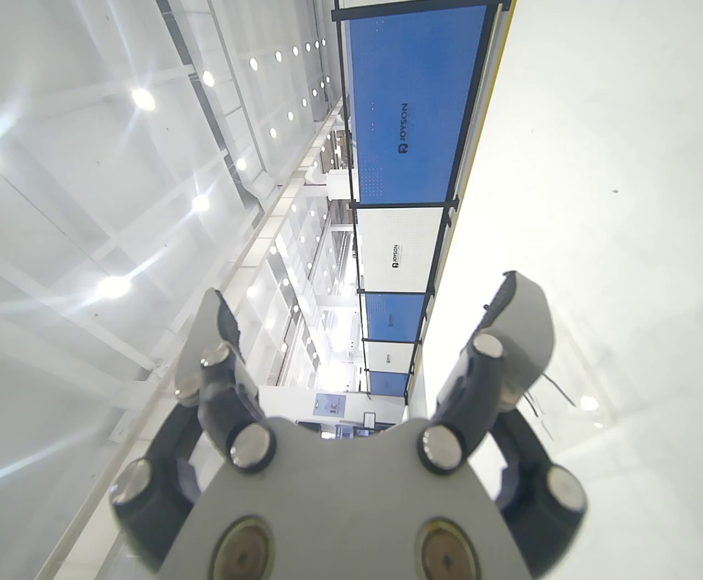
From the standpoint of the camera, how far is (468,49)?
1716 mm

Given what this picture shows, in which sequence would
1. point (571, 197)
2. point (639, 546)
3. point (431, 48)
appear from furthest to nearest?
point (431, 48)
point (571, 197)
point (639, 546)

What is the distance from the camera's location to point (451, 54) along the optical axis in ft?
5.708

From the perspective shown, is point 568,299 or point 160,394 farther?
point 160,394

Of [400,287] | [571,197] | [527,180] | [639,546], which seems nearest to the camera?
[639,546]

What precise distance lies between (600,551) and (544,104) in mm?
351

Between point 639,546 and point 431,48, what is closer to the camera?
point 639,546

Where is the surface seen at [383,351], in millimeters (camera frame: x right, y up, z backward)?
(504, -1274, -4326)

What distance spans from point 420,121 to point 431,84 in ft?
0.816

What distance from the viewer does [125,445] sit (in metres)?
4.917

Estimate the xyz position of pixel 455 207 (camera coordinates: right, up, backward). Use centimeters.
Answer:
(102.8, 71.9, -251.8)

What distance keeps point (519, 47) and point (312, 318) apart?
8970 millimetres

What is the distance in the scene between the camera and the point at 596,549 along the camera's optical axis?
0.550 ft

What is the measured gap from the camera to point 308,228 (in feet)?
31.014

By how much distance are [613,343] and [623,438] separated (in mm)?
57

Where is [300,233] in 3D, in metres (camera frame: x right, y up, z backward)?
(-2.018, 1.704, -9.260)

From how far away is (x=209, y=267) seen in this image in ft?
22.298

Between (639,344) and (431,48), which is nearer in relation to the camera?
(639,344)

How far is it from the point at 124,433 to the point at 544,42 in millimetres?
7734

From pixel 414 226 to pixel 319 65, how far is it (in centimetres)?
947.9

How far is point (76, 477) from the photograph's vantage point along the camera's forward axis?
13.579 ft

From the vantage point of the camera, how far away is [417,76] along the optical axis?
183.7 centimetres

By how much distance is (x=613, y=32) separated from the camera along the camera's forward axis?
0.507 feet
